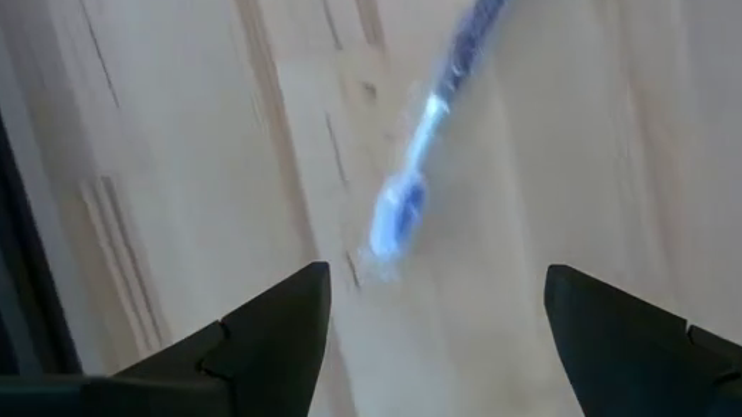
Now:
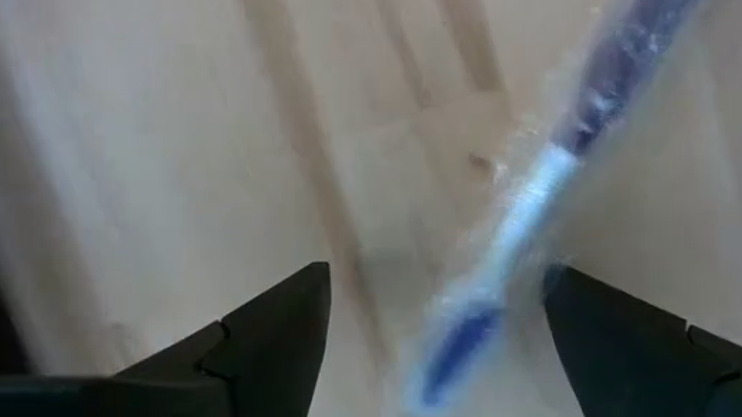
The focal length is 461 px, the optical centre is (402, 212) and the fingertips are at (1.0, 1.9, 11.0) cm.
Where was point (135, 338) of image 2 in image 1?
[121, 187]
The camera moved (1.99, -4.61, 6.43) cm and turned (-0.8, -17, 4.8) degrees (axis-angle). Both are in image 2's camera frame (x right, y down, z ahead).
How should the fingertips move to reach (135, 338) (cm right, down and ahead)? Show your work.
Match in image 1: (121, 187)
Lens distortion: small
With the camera's turn undone = (121, 187) rotated by (0.8, 17, -4.8) degrees = (283, 199)
Disparity in x = 283 - 135 = 148 px
Pixels from centre = 283 - 402 = -119 px
Depth = (focal length * move right - pixels from centre * move ahead) / disparity = (461 * 1.99 - (-119) * 6.43) / 148 = (917.39 - (-765.17)) / 148 = 1682.56 / 148 = 11.4 cm
Right of the camera = (x - centre x) * depth / focal length = (135 - 402) * 11.4 / 461 = -6.6 cm
Down from the camera = (y - centre y) * depth / focal length = (338 - 212) * 11.4 / 461 = 3.1 cm
Offset = (right, down, depth) - fingertips = (-6.6, 3.1, 11.4) - (1.0, 1.9, 11.0) = (-7.6, 1.2, 0.4) cm
Between the fingers? no
